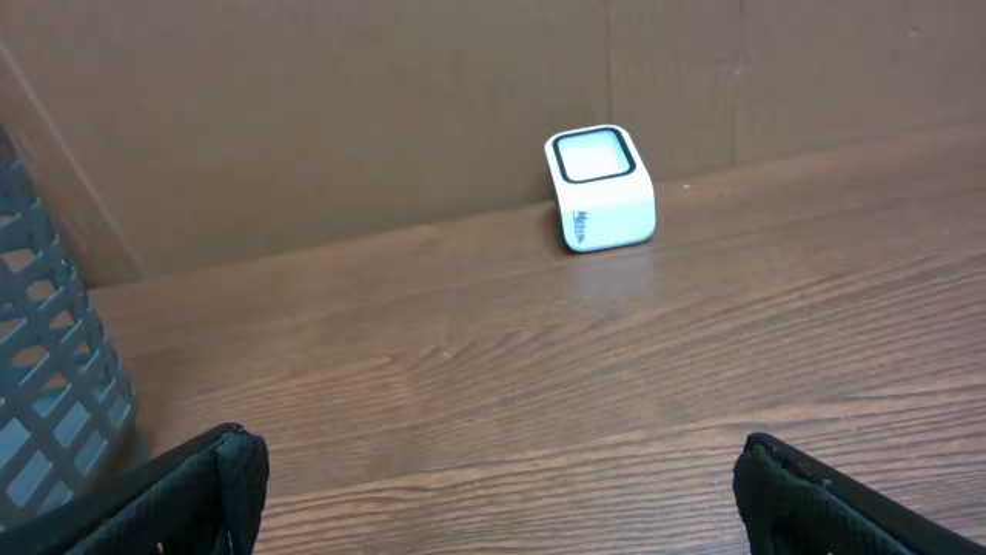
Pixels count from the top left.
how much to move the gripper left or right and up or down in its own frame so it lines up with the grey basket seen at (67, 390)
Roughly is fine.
Go 24 centimeters to the left and 11 centimeters down.

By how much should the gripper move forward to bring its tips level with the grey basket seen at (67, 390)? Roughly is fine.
15 centimeters.

